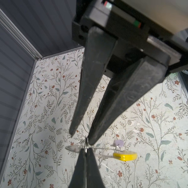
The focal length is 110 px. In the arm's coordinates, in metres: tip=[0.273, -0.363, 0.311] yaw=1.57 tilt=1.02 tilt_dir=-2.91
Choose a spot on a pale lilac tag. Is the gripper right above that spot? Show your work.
Pale lilac tag: pixel (119, 143)
Going straight down, the gripper lands at: (118, 156)
Gap right in the image ≈ 0.010 m
Gap up in the image ≈ 0.036 m
Image right, in the arm's axes = (cos(yaw), sin(yaw)) = (cos(1.57), sin(1.57)) = (0.001, 1.000)
Image up, in the arm's axes = (-sin(yaw), cos(yaw)) = (-1.000, 0.001)
Move = gap right × image right + gap up × image up = 0.010 × (0.001, 1.000) + 0.036 × (-1.000, 0.001) = (-0.036, 0.010) m
Target = tip + move = (0.273, -0.363) + (-0.036, 0.010) = (0.237, -0.353) m
Length of the move = √((-0.036)² + 0.010²) = 0.037 m
Lined up (within 0.02 m)? 0.037 ≥ 0.02, so no
